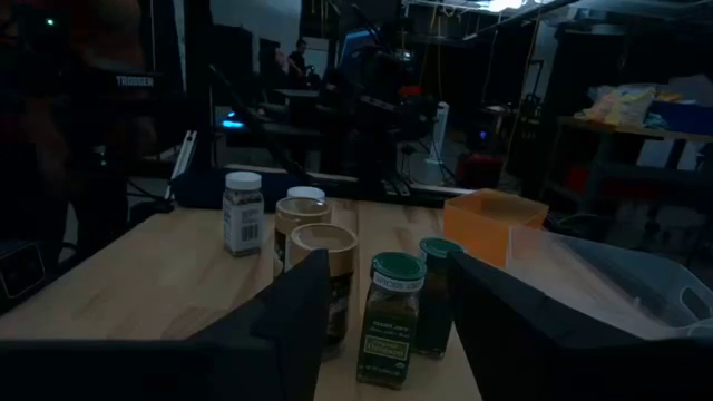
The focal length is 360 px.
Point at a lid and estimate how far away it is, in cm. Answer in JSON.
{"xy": [243, 179], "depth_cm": 45.7}
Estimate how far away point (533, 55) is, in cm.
429.6
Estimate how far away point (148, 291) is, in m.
0.391
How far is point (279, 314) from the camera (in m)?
0.067
